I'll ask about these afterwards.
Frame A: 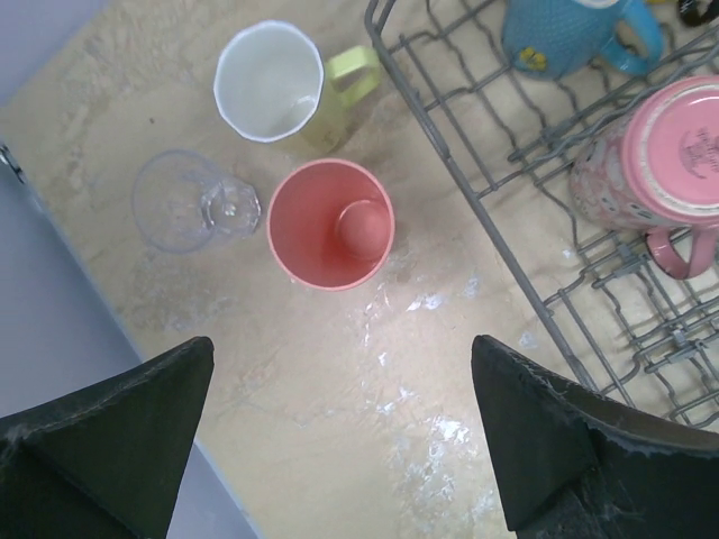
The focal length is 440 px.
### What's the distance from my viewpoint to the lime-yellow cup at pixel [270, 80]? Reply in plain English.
Maybe 352 mm.

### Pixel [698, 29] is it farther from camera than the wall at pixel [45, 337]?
no

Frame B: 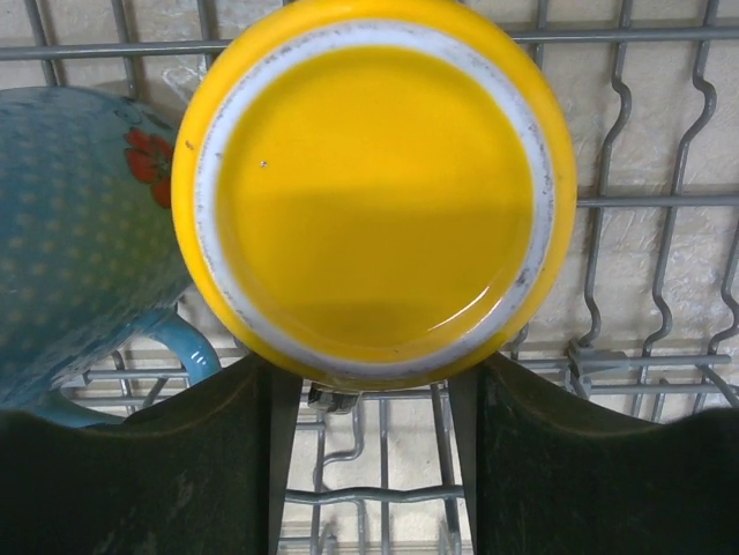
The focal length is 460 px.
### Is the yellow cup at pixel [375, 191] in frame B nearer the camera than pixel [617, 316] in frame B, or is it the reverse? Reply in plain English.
It's the yellow cup at pixel [375, 191] in frame B.

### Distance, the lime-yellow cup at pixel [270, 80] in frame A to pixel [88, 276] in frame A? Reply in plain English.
Around 301 mm.

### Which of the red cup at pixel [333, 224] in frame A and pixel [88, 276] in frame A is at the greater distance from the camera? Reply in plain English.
Pixel [88, 276] in frame A is further.

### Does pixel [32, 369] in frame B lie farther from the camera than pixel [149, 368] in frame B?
no

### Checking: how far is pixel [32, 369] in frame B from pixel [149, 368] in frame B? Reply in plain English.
I'd say 112 mm.

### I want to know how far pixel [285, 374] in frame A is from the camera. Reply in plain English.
I'd say 437 mm.

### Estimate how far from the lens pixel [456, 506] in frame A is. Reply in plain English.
Close to 414 mm.

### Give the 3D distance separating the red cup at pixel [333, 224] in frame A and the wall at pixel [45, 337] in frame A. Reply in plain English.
It's about 308 mm.

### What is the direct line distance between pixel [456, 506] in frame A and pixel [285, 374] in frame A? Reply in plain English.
I get 208 mm.

